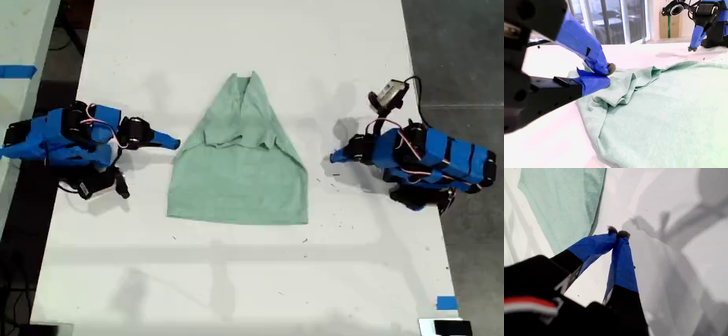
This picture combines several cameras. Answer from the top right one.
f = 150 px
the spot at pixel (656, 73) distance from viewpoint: 221 millimetres
